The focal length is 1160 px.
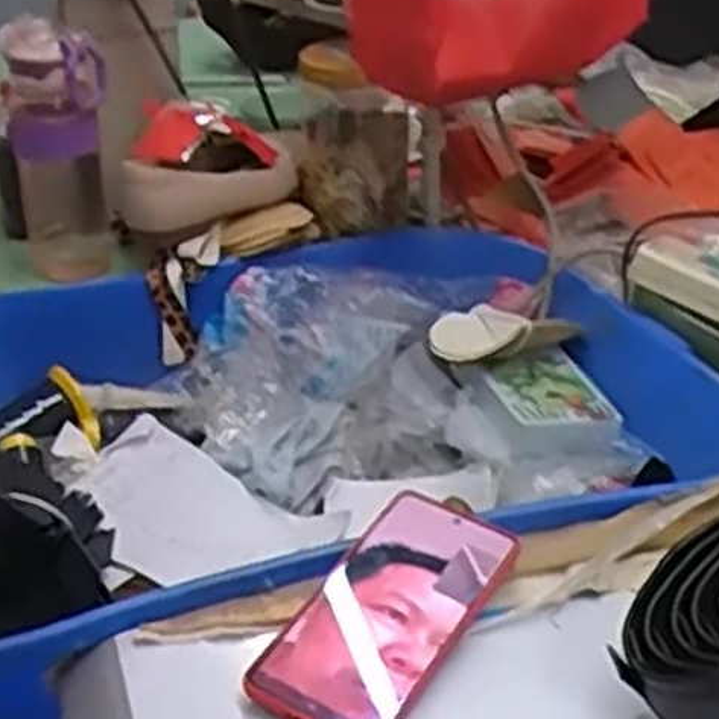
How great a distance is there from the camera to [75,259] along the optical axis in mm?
1119

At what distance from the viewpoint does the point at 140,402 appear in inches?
41.29

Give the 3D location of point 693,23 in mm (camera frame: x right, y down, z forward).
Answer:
(465, -468, 1665)

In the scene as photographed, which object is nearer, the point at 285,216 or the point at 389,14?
the point at 389,14

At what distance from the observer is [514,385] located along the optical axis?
0.95 meters

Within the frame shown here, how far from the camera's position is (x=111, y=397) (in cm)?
105.5

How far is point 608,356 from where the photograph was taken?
0.96 m

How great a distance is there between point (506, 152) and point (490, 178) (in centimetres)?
3.3

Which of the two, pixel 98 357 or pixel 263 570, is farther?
pixel 98 357

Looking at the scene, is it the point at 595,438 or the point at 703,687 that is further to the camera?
the point at 595,438

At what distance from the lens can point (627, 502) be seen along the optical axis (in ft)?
2.33

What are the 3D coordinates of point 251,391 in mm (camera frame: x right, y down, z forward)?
(-92, 27, 982)

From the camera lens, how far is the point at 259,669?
1.903 ft

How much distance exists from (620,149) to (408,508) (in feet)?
1.90

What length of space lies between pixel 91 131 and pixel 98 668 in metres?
0.57

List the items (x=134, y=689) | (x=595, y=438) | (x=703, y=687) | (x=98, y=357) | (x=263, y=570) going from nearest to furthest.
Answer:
1. (x=703, y=687)
2. (x=134, y=689)
3. (x=263, y=570)
4. (x=595, y=438)
5. (x=98, y=357)

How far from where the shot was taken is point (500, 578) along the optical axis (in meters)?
0.64

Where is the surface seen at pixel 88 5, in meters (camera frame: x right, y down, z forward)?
(-0.259, -0.339, 1.104)

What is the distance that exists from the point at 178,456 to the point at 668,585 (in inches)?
19.42

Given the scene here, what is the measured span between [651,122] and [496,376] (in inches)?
14.31

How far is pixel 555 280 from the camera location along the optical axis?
3.456 ft

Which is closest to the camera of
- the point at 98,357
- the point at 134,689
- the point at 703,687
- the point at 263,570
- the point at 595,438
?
the point at 703,687

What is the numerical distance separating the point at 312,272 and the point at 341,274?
0.090ft
